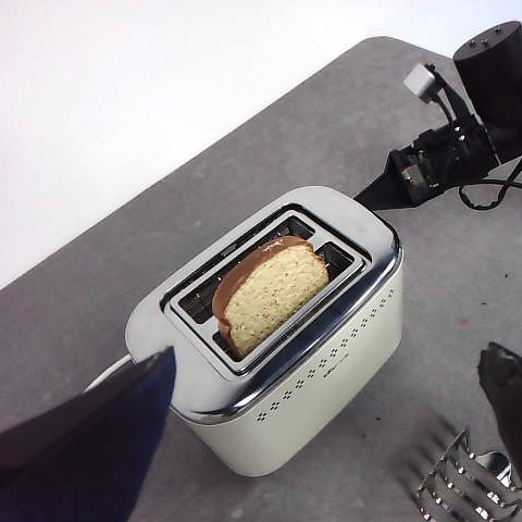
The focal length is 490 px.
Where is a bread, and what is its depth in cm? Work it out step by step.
Pixel: (283, 274)
Endpoints: (219, 329), (313, 247)
Apparent size = sqrt((313 - 219)**2 + (329 - 247)**2) = 125 px
True size ~ 10.4 cm
Depth = focal length * true size / apparent size = 490 * 10.4 / 125 = 40.8 cm
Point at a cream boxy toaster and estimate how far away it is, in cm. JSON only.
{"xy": [256, 407], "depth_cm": 38.9}
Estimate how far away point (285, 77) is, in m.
0.915
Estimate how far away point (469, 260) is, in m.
0.658
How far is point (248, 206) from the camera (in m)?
0.759
